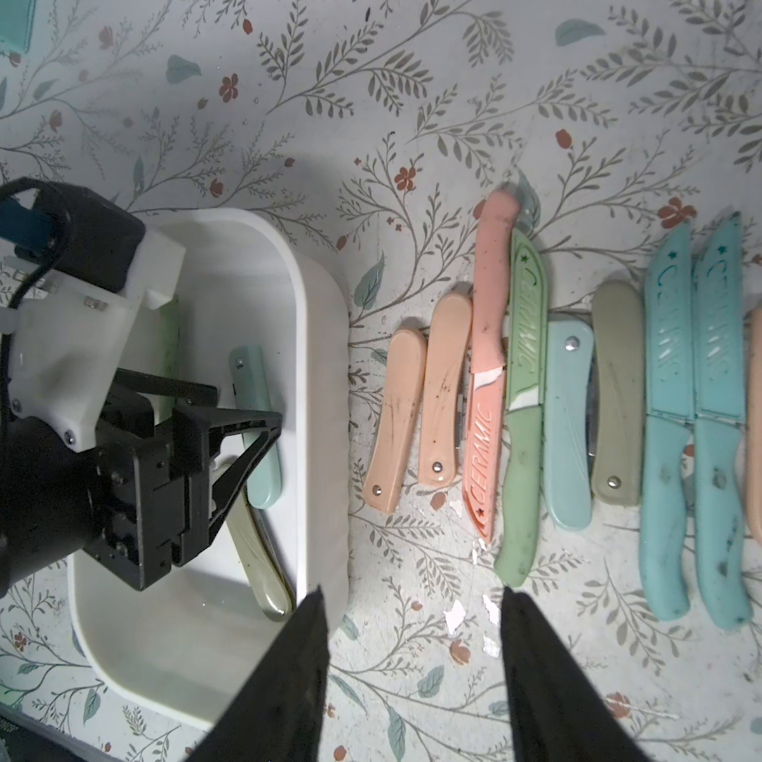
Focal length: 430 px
> Quick one: is the teal fruit knife at (568, 353) leftward of the tool tip? (Y/N)
N
> How far is the blue-green fruit knife at (716, 268) from me, looking through this camera in m? Reply in plain English.
Looks like 0.190 metres.
> Checking alignment with the blue-green fruit knife at (716, 268): does the arm go left or right? Reply in plain English.
From what I can see, right.
> How far ahead of the fingertips is the teal fruit knife at (568, 353), measured along the gripper's pointing direction in m? Reply in plain English.
Estimated 0.130 metres.
